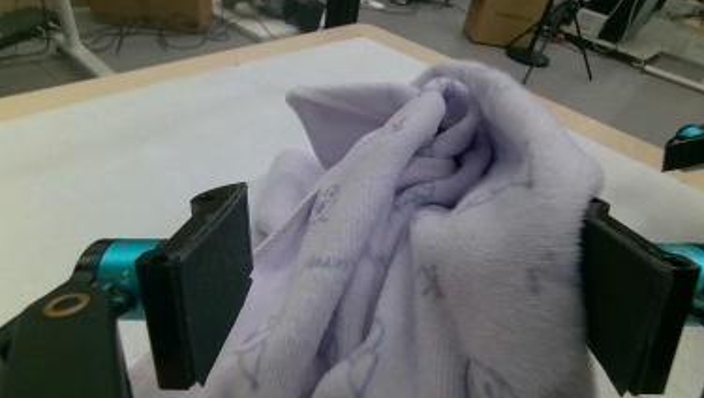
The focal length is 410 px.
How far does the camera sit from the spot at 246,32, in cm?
209.8 cm or so.
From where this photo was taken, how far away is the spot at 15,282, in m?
0.190 m.
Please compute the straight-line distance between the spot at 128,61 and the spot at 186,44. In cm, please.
The distance is about 31.5 cm.
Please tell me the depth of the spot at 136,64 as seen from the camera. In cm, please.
169.8 cm, roughly.
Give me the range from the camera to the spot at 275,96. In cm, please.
Its depth is about 36.4 cm.
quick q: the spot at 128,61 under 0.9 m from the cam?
No.
